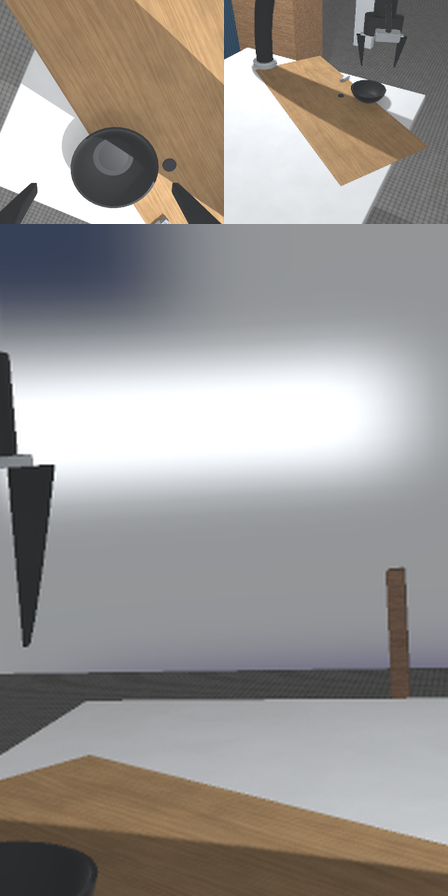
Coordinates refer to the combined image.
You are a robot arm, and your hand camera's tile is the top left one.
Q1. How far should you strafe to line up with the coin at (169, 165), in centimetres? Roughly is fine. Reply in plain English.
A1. Measured sideways from the fingers, the position of the coin at (169, 165) is 10 centimetres right.

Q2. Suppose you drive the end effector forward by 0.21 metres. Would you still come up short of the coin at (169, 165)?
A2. nope

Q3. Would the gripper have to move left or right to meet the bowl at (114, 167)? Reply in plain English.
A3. Aligning the TCP with the bowl at (114, 167) requires a shift to the right.

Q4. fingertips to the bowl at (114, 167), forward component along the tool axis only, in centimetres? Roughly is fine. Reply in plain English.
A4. Looking down the gripper's axis, the fingertips are behind the bowl at (114, 167) by 14 centimetres.

